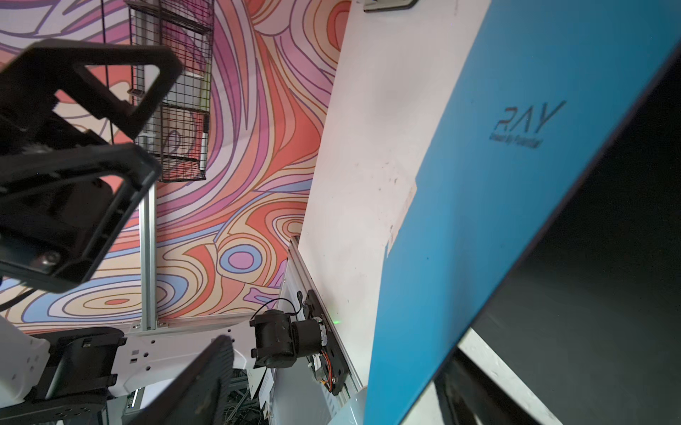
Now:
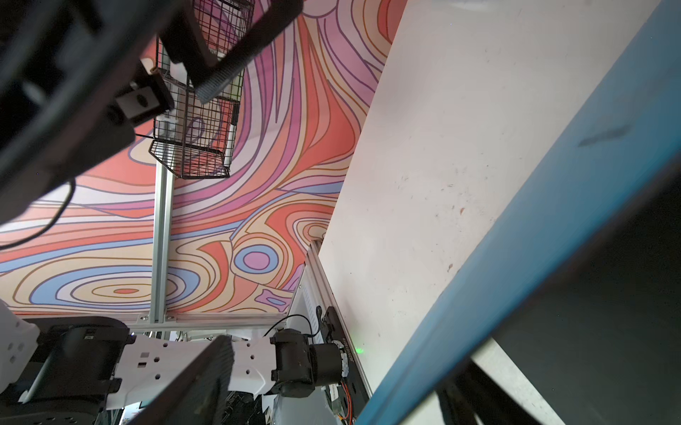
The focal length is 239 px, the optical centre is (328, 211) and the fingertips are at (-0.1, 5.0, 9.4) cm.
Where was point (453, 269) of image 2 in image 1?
[394, 229]
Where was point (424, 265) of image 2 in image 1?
[375, 232]
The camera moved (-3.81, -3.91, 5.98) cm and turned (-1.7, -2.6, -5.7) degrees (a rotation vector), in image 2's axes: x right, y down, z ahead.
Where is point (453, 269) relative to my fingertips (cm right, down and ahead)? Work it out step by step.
Same point in image 1: (394, 229)
Lens distortion: small
Corrected for the turn = (394, 229) rotated by (1.7, 2.6, 5.7) degrees = (404, 229)
Disparity in x = 404 − 453 = -49 px
Pixels from centre = 404 − 328 = 76 px
Depth = (focal length × move right − pixels from centre × move ahead) / disparity = (239 × (-3.81) − 76 × 5.98) / (-49) = (-910.59 − 454.48) / (-49) = -1365.07 / (-49) = 27.9 cm
Right of the camera ≈ 14.6 cm
Down from the camera ≈ 6.4 cm
Offset = (right, down, depth) − fingertips = (14.6, 6.4, 27.9) − (-0.1, 5.0, 9.4) = (14.7, 1.4, 18.5) cm
If I closed now, would that point be between the fingertips? no
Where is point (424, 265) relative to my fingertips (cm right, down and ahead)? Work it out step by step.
Same point in image 1: (375, 232)
Lens distortion: small
Corrected for the turn = (375, 232) rotated by (1.7, 2.6, 5.7) degrees = (384, 230)
Disparity in x = 384 − 424 = -40 px
Pixels from centre = 384 − 328 = 56 px
Depth = (focal length × move right − pixels from centre × move ahead) / disparity = (239 × (-3.81) − 56 × 5.98) / (-40) = (-910.59 − 334.88) / (-40) = -1245.47 / (-40) = 31.1 cm
Right of the camera ≈ 12.5 cm
Down from the camera ≈ 6.7 cm
Offset = (right, down, depth) − fingertips = (12.5, 6.7, 31.1) − (-0.1, 5.0, 9.4) = (12.6, 1.7, 21.7) cm
If I closed now, would that point be between the fingertips? no
